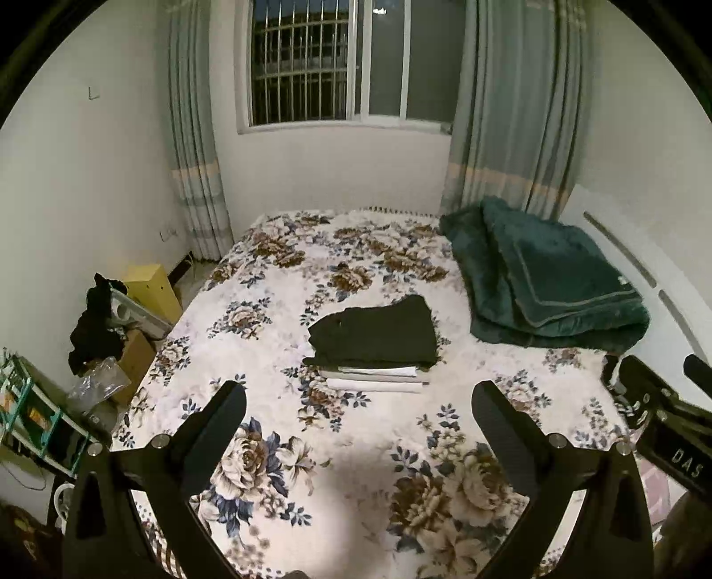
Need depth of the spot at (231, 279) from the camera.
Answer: 109.9 centimeters
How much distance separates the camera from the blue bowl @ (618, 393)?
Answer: no blue bowl in this image
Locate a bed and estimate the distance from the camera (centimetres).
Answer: (356, 468), 54.3 centimeters
